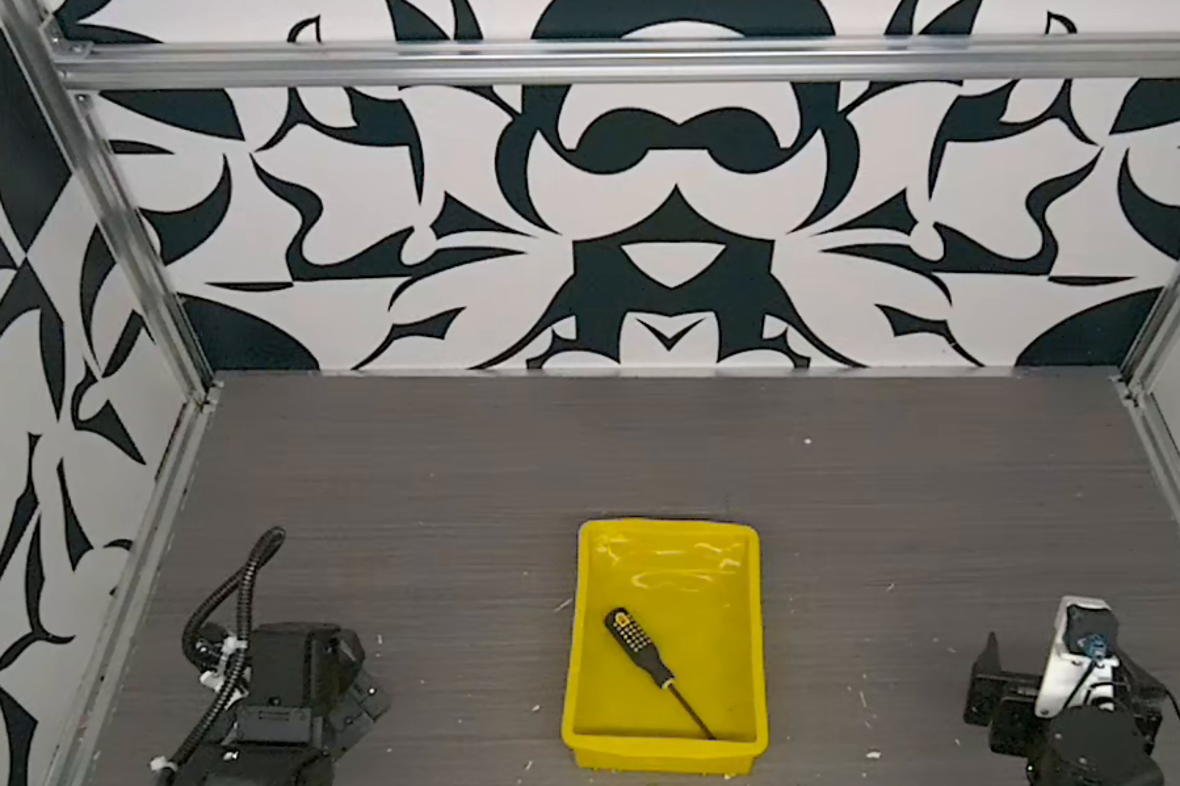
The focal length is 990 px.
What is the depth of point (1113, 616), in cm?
70.4
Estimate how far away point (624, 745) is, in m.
0.858
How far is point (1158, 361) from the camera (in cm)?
123.5
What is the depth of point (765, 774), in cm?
90.9
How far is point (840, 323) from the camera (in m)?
1.232
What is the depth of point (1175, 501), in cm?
116.5
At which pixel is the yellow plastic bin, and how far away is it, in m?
(666, 672), 0.959 m
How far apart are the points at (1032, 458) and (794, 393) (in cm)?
29.6
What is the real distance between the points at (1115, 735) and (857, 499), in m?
0.502
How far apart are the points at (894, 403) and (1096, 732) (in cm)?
64.8
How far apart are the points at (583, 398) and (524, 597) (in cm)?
30.0
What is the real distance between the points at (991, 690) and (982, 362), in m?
0.614
